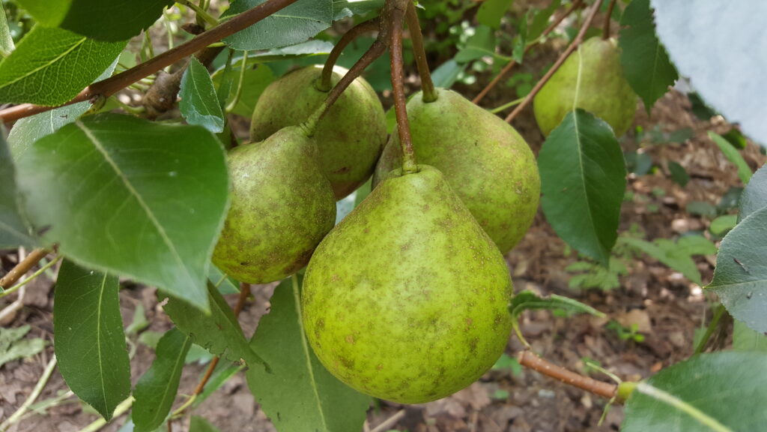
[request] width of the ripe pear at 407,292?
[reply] approx. 69 mm
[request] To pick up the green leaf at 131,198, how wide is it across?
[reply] approx. 56 mm
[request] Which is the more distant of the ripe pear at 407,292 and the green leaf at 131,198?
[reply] the ripe pear
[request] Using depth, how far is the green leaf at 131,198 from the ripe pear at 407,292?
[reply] approx. 94 mm
